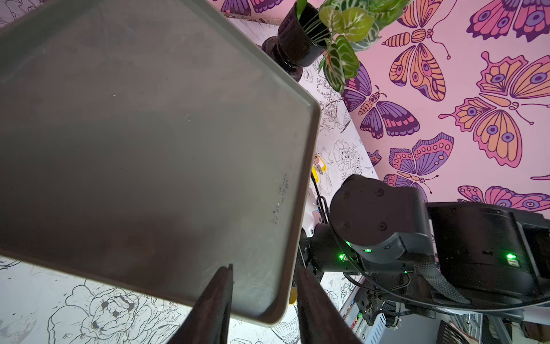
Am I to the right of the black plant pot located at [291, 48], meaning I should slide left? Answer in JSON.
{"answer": false}
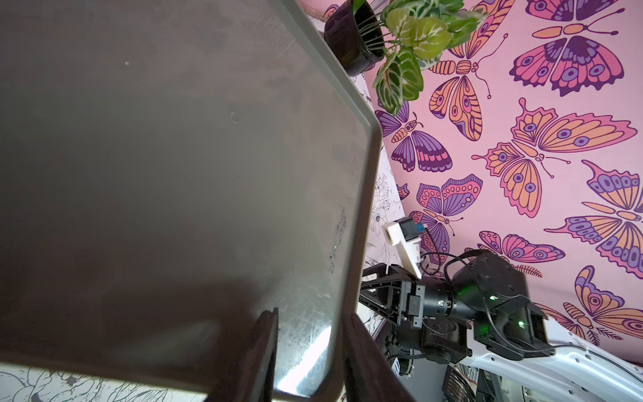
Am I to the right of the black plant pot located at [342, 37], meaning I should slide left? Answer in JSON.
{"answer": false}
